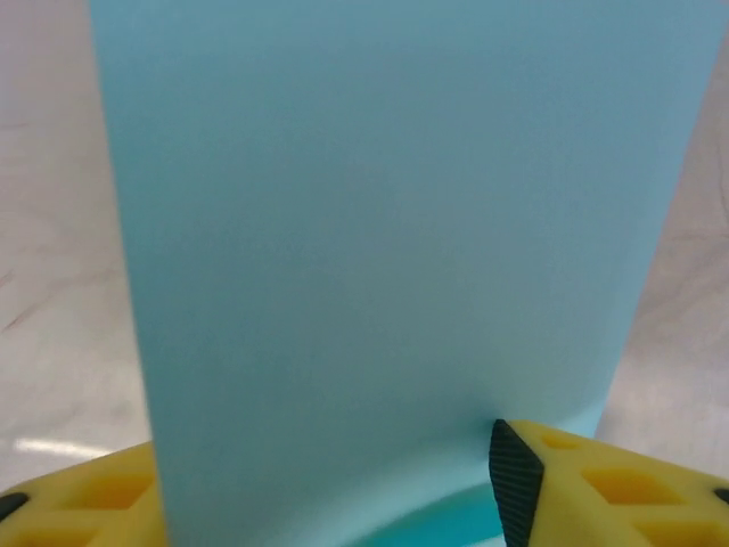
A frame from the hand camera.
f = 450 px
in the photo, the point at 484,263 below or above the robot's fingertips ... above
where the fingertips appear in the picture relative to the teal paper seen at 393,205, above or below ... below
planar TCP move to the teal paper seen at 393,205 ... right by 5 mm / up by 48 mm
